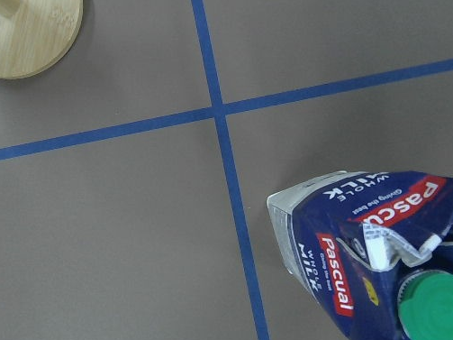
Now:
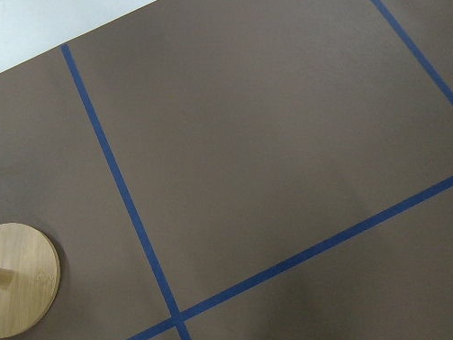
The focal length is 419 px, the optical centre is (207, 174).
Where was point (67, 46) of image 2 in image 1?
out of view
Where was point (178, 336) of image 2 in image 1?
[215, 130]
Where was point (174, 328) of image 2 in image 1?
[212, 120]
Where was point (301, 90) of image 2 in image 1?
out of view
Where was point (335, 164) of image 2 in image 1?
out of view
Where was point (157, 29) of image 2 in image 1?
out of view
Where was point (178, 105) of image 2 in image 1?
out of view
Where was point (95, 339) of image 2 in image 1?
[114, 109]
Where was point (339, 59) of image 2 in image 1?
out of view
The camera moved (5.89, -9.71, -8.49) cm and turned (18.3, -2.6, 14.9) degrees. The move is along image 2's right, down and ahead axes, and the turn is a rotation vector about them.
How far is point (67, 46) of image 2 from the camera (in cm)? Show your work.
In image 1: out of view, so can't triangulate
Depth by eye ≈ 57.8 cm
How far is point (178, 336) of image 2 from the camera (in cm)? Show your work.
In image 1: (215, 130)
Lens distortion: small
Without the rotation = (215, 130) rotated by (-18.3, 2.6, -14.9) degrees = (240, 261)
Parallax in y = 261 − 336 = -75 px
Pixels from centre = 261 − 174 = 87 px
Depth = (focal length × move down − pixels from centre × move ahead) / parallax = (419 × (-9.71) − 87 × (-8.49)) / (-75) = (-4068.49 − (-738.63)) / (-75) = -3329.86 / (-75) = 44.4 cm
